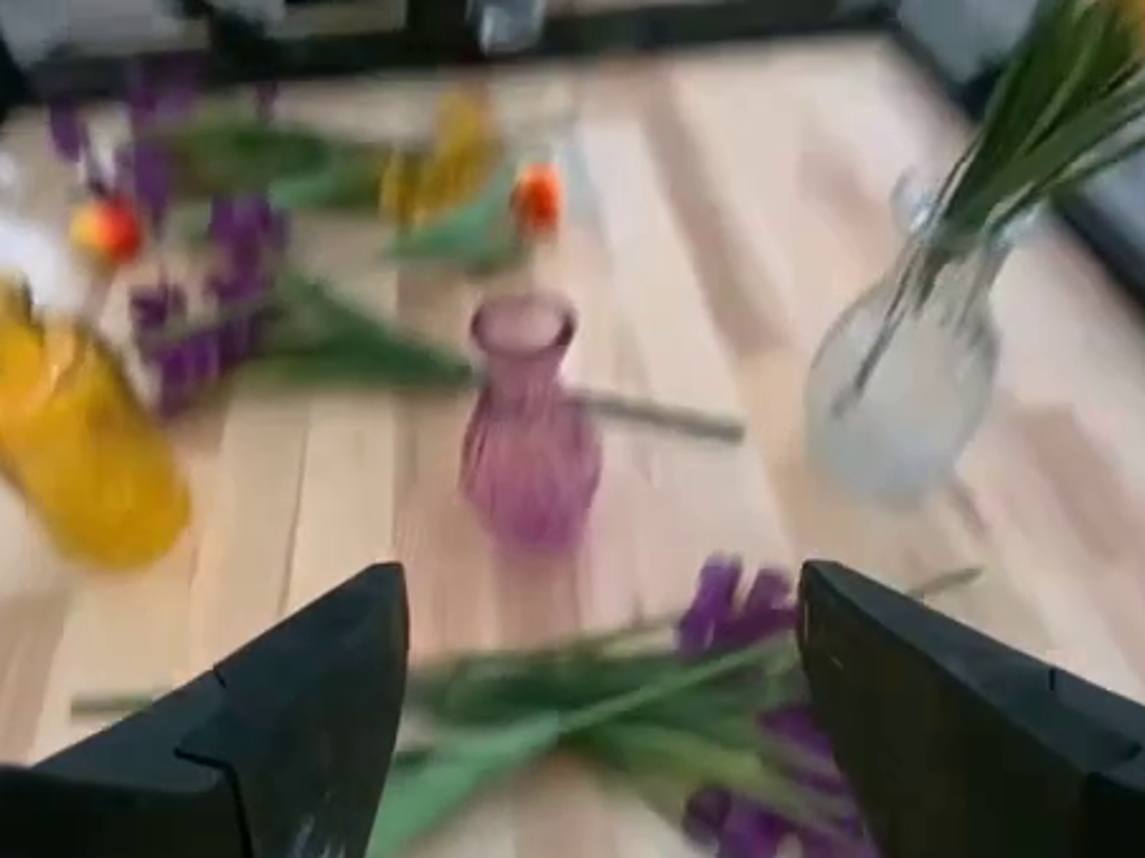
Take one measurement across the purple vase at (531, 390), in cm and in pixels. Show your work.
Actual span: about 10.5 cm
Edges: (531, 295), (531, 547)
Apparent span = 547 - 295 = 252 px
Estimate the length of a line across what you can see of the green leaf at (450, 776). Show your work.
Actual span: about 2.2 cm
Edges: (432, 751), (468, 801)
Apparent span = sqrt((468 - 432)^2 + (801 - 751)^2) = 62 px
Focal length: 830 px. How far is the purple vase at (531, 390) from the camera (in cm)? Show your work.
Distance = focal length * actual span / apparent span = 830 * 10.5 / 252 = 34.6 cm
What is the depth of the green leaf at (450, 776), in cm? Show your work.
Distance = focal length * actual span / apparent span = 830 * 2.2 / 62 = 29.5 cm
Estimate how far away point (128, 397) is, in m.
0.340
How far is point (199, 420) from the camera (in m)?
0.435
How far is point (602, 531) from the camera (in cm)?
37.1
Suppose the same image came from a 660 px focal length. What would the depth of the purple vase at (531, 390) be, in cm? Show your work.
Distance = focal length * actual span / apparent span = 660 * 10.5 / 252 = 27.5 cm
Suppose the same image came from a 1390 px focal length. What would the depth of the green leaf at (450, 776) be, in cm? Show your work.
Distance = focal length * actual span / apparent span = 1390 * 2.2 / 62 = 49.3 cm
